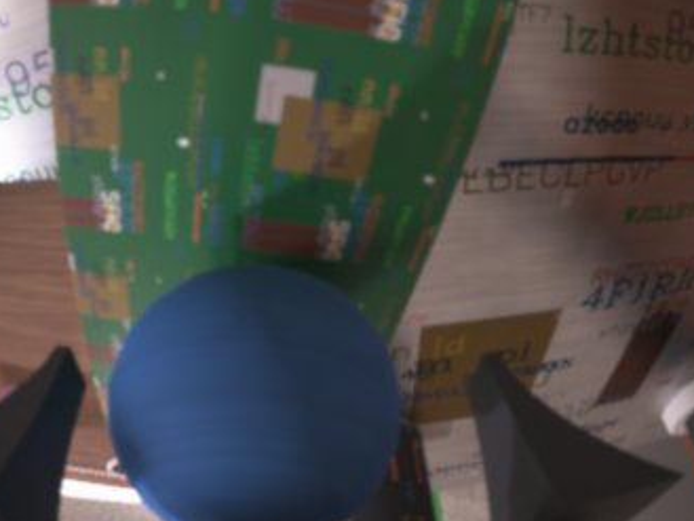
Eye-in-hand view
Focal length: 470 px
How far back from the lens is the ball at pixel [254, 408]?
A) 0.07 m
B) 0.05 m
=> A) 0.07 m
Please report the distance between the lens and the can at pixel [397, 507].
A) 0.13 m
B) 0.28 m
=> B) 0.28 m
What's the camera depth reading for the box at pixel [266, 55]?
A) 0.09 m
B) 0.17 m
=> A) 0.09 m
